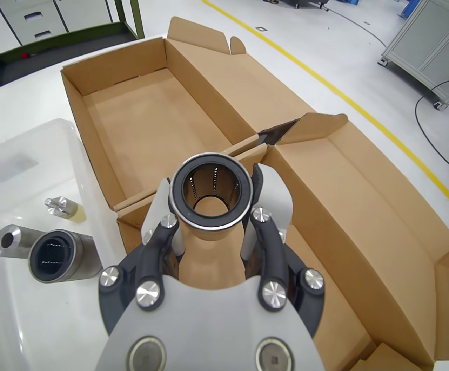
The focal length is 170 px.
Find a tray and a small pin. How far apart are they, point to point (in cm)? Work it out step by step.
Tray: at (34, 147), depth ~ 20.0 cm
Small pin: at (61, 207), depth ~ 20.2 cm
Offset in the image plane ~ 8.6 cm
Depth offset = 20.2 - 20.0 = 0.2 cm
Total distance = sqrt(offset in the image plane**2 + depth offset**2) = sqrt(8.6**2 + 0.2**2) = 8.6 cm
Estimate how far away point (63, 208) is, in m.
0.203
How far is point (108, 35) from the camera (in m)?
0.821
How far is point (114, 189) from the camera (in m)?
0.230
